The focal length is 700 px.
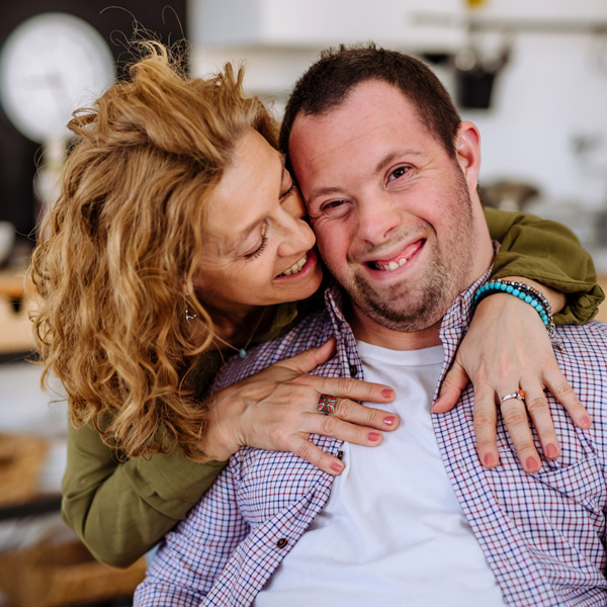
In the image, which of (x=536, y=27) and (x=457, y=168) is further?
(x=536, y=27)

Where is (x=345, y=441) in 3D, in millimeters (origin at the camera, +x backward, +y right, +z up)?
(-1236, 74, -243)

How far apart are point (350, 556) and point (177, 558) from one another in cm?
38

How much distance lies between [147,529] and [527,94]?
129 inches

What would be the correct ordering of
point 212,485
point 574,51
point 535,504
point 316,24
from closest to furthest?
point 535,504
point 212,485
point 316,24
point 574,51

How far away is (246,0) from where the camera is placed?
3.14 metres

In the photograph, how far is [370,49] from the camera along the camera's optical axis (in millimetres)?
1299

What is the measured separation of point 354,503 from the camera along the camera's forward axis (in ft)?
3.93

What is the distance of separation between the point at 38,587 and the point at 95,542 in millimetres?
1117

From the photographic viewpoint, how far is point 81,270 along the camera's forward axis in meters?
1.20

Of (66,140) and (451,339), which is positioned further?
(66,140)

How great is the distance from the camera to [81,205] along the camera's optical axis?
3.86 ft

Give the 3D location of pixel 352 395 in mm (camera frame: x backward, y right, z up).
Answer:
(-1241, 87, -162)

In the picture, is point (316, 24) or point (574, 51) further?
point (574, 51)

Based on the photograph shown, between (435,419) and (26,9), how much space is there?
297 centimetres

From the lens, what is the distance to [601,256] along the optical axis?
3254 millimetres

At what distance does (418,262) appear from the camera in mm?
1214

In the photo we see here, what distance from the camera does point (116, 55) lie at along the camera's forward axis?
134 inches

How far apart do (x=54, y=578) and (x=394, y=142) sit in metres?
1.82

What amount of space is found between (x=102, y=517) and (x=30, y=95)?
8.41ft

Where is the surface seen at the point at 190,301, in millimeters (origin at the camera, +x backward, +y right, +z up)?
(-1264, -203, 3)

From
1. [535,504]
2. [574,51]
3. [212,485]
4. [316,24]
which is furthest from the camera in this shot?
[574,51]

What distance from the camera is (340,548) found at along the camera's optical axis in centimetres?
118
